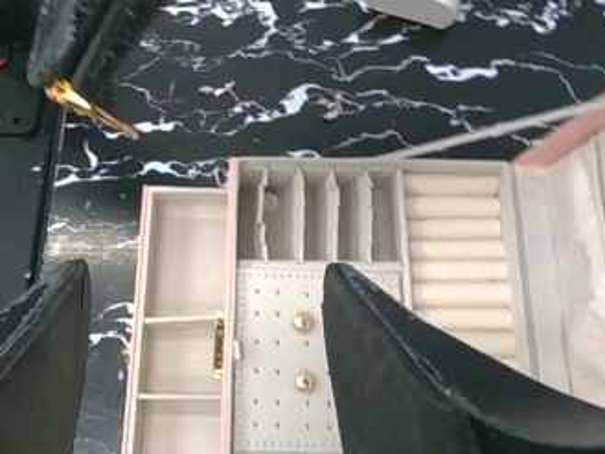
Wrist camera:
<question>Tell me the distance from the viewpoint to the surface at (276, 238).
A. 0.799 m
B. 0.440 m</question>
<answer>B</answer>
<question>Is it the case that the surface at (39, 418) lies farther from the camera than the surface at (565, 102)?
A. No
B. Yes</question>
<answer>A</answer>
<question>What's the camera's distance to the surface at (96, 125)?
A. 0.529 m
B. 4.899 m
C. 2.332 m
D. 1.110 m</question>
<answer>A</answer>
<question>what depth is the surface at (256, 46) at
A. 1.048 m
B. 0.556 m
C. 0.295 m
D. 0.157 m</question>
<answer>B</answer>
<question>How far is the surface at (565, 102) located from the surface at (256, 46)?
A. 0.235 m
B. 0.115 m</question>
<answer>A</answer>
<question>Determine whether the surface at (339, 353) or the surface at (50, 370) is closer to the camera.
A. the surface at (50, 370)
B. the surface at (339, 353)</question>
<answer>A</answer>
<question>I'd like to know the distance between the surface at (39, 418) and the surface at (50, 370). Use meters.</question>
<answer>0.009 m</answer>
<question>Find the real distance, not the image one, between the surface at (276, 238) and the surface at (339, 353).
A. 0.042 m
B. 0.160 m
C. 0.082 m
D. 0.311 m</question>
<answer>D</answer>
